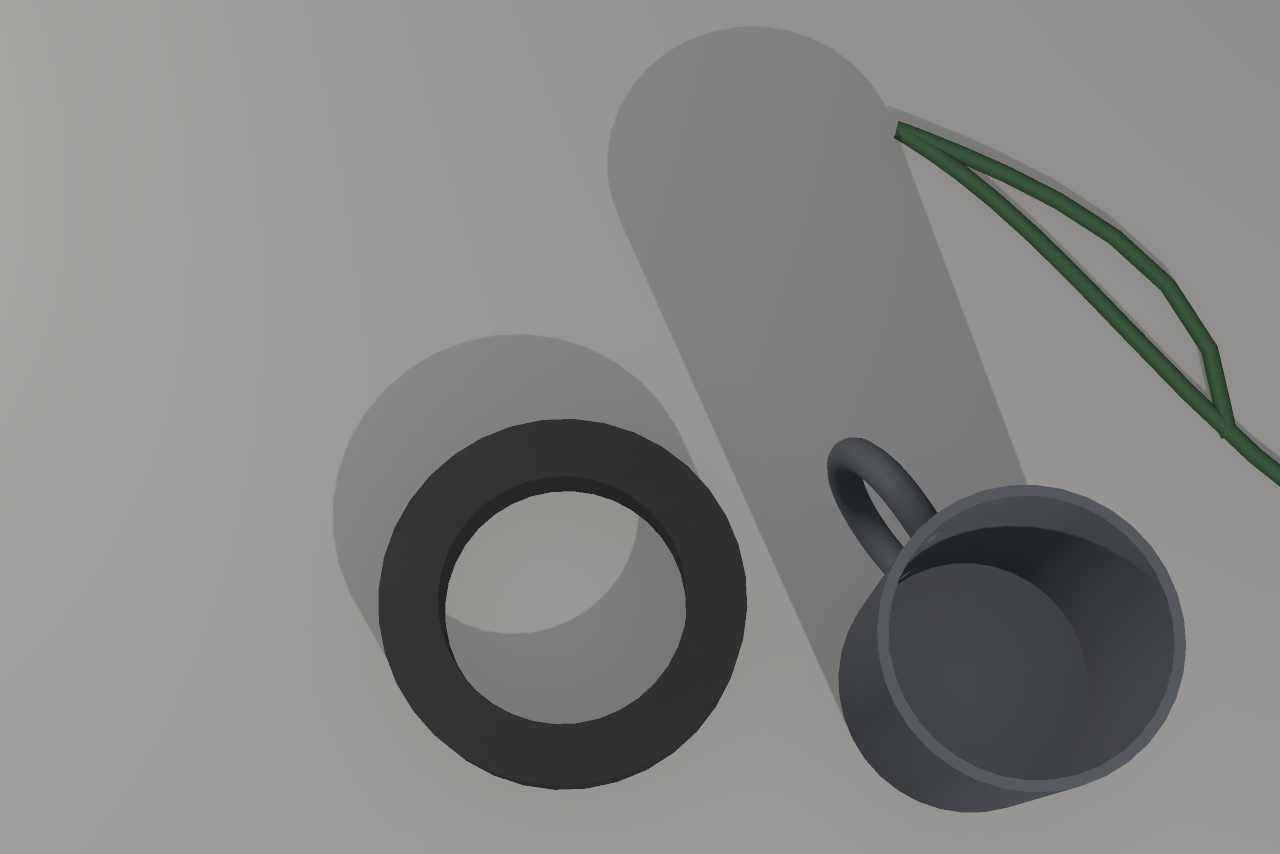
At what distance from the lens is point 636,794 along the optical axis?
0.656 m

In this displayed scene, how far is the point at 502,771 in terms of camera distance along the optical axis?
63.4 centimetres

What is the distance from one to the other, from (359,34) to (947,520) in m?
0.280

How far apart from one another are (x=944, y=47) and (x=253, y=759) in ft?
1.064

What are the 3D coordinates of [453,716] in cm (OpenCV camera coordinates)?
(-5.6, 8.7, 63.7)

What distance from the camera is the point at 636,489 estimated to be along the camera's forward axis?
65.3cm

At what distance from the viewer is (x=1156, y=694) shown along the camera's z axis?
0.559 meters

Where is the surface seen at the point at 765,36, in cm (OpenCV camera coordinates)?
(4.2, -13.1, 71.2)

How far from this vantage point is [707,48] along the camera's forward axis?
0.711 metres

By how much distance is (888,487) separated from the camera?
1.891 feet

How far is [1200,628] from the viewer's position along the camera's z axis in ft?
2.187

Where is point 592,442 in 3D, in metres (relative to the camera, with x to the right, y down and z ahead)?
(-0.015, 0.005, 0.656)

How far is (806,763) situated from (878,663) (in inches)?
4.43

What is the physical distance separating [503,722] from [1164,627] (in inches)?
7.81

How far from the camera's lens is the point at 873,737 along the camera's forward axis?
0.615m

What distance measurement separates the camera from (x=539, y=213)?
0.698 m

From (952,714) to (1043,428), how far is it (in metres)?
0.098

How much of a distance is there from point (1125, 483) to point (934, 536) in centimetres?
12.7
